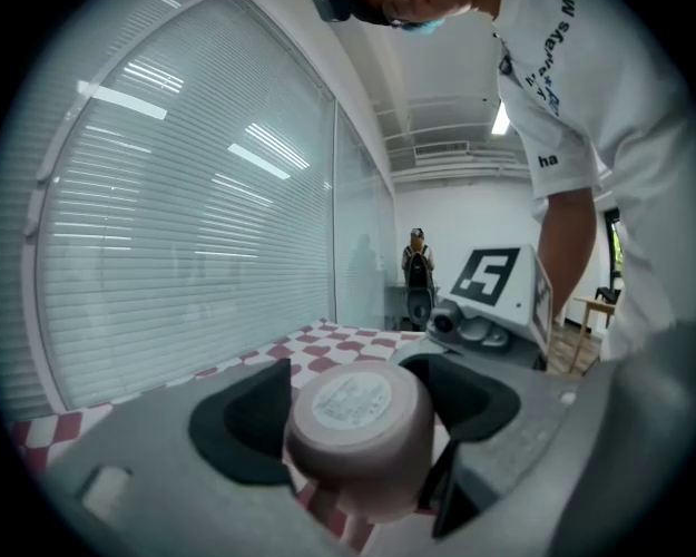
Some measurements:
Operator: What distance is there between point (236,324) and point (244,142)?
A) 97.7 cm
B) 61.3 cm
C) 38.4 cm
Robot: B) 61.3 cm
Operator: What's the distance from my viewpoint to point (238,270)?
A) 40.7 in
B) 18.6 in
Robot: B) 18.6 in
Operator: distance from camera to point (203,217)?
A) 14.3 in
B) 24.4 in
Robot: A) 14.3 in
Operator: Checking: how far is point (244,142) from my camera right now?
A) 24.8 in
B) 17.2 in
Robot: B) 17.2 in
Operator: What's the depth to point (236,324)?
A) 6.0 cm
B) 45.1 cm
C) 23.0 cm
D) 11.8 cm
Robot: B) 45.1 cm
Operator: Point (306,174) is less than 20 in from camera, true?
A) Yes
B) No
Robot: B) No
